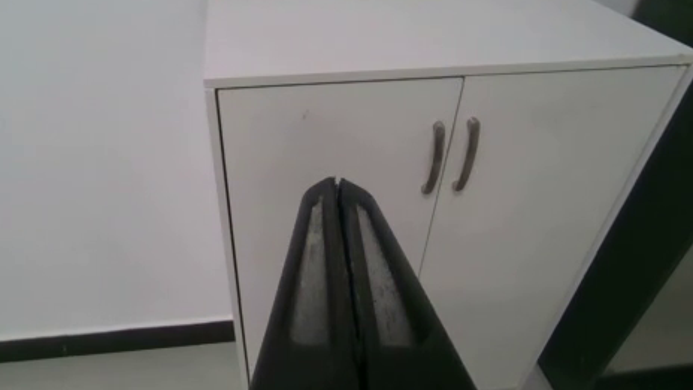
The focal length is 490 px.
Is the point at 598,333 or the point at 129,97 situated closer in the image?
the point at 129,97

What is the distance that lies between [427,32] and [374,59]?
0.100m

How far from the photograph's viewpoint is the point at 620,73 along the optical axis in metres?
0.515

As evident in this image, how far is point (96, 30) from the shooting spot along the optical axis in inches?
24.31

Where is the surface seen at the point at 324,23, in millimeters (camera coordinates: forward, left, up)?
(536, 25, 185)

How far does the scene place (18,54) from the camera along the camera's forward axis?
2.006ft

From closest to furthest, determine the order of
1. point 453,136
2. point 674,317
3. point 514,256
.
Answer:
point 453,136 < point 514,256 < point 674,317

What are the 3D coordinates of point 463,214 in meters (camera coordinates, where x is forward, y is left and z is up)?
(0.590, -0.135, -0.023)

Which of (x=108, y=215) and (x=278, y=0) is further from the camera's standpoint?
(x=108, y=215)

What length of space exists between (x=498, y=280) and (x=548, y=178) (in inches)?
6.64

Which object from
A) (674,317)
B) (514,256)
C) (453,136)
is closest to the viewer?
(453,136)

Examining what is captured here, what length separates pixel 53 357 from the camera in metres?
0.959

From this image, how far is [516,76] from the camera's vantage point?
0.489 meters

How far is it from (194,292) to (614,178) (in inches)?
28.78

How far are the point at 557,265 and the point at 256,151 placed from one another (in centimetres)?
45.2

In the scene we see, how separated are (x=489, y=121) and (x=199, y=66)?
0.396 m

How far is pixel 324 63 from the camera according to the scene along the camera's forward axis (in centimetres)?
44.8

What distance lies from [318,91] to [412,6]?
229 millimetres

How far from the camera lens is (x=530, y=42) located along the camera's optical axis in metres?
0.520

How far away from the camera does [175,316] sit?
97.2 cm

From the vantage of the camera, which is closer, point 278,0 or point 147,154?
point 278,0

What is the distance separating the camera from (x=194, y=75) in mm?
679

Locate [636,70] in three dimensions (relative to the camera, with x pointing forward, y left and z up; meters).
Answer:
(0.517, -0.284, 0.122)
